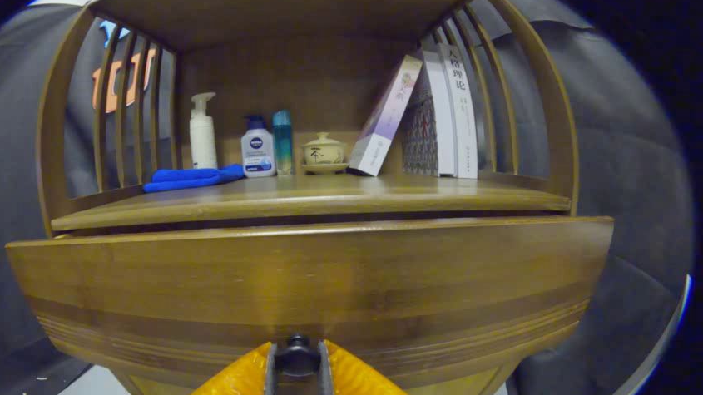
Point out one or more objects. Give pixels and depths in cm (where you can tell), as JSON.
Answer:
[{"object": "wooden cabinet", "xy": [307, 185]}, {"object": "drawer", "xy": [307, 285], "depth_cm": 12.8}]

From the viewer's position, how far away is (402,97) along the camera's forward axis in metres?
0.372

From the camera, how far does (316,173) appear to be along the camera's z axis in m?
0.457

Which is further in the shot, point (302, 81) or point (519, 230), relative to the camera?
point (302, 81)

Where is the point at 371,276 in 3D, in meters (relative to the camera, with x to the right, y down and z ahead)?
(0.011, 0.046, 0.132)

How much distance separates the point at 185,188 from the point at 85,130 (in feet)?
2.925

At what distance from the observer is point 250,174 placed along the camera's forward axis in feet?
1.544

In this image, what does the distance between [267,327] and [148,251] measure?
0.084 metres

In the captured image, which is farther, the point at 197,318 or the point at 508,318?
the point at 508,318

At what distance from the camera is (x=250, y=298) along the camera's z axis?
0.404 ft

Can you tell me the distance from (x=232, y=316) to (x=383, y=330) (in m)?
0.088

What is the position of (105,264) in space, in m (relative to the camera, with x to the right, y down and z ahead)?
(-0.147, 0.040, 0.105)

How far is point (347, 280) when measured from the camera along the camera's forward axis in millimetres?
131

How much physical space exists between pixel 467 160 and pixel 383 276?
32.2cm

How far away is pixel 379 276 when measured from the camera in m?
0.133

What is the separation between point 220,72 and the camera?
0.458m

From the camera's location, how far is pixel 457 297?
0.470 feet

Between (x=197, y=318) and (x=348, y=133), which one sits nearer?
(x=197, y=318)
